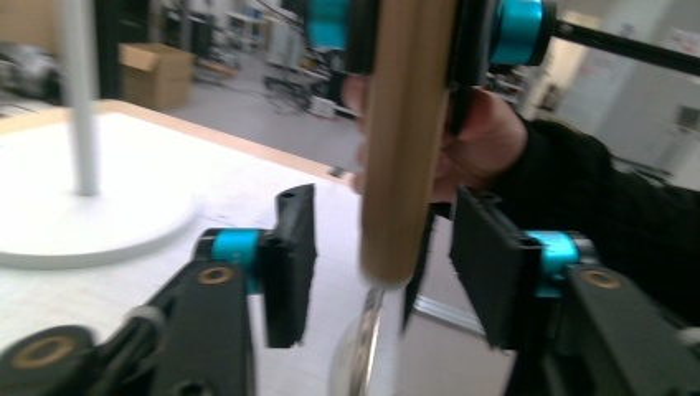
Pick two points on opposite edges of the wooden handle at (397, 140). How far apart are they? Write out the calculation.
True size ~ 1.7 cm
Edges: (368, 138), (437, 145)
Size in pixels = sqrt((437 - 368)**2 + (145 - 138)**2) = 69 px
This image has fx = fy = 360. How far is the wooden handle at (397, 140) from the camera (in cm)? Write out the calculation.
Distance from the camera = focal length * true size / size in pixels = 360 * 1.7 / 69 = 8.9 cm
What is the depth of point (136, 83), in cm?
241.5
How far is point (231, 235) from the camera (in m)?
0.082
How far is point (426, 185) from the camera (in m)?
0.093
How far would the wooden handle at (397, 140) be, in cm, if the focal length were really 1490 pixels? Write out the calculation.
Distance from the camera = focal length * true size / size in pixels = 1490 * 1.7 / 69 = 36.7 cm
